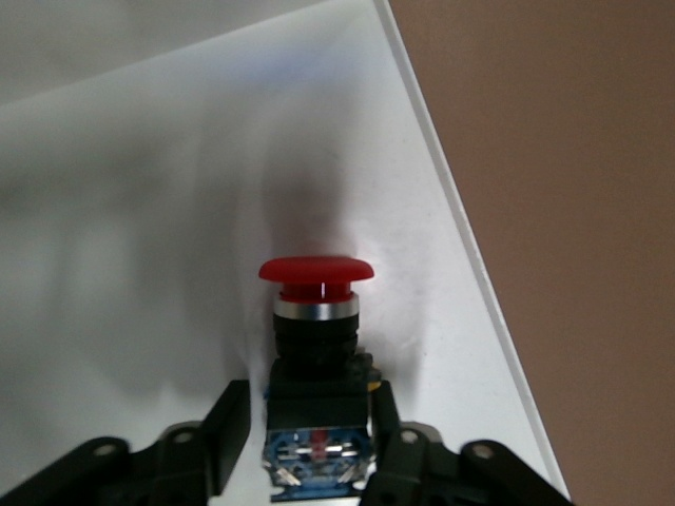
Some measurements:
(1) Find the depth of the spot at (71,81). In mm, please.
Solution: 150 millimeters
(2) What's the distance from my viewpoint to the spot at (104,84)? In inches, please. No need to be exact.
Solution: 6 inches
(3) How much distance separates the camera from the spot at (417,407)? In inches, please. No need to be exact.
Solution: 7 inches
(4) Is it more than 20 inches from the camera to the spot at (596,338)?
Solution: No
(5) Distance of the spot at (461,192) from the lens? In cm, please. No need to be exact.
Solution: 18 centimeters
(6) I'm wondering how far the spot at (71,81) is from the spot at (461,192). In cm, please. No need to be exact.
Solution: 16 centimeters
